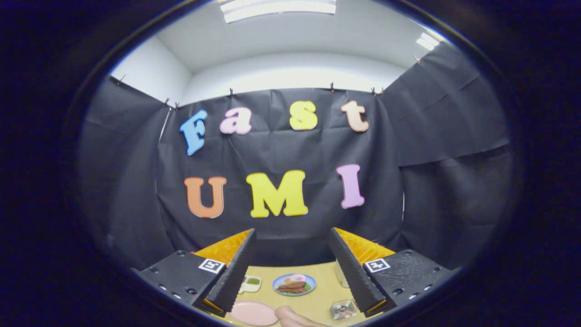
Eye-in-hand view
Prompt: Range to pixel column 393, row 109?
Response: Approx. 0.82 m.

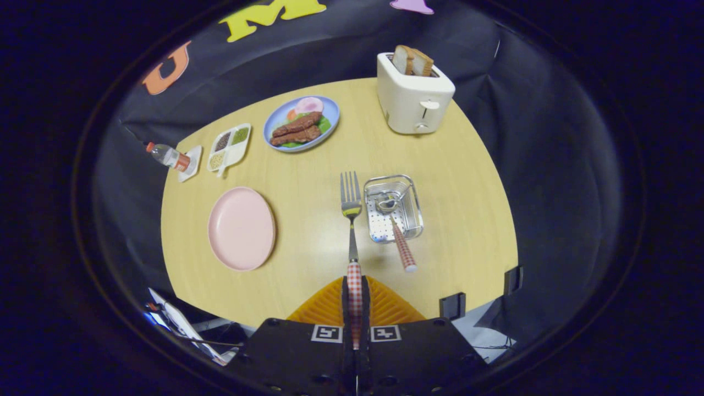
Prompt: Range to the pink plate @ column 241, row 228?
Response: Approx. 0.35 m.

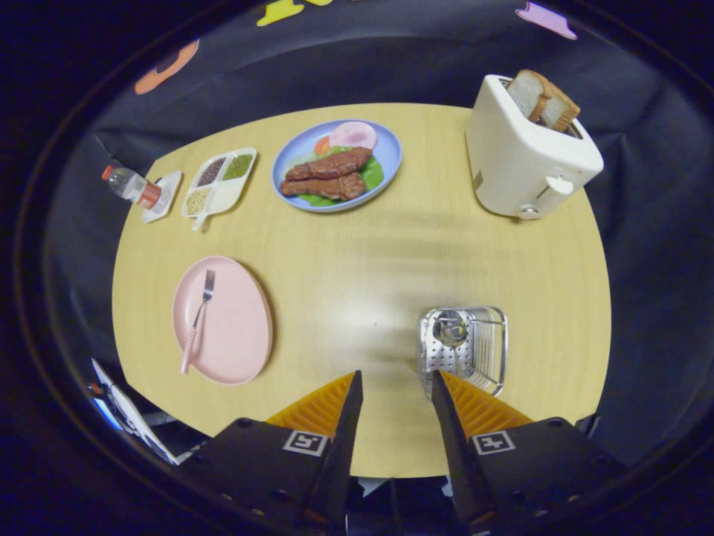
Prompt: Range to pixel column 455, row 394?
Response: Approx. 0.10 m.

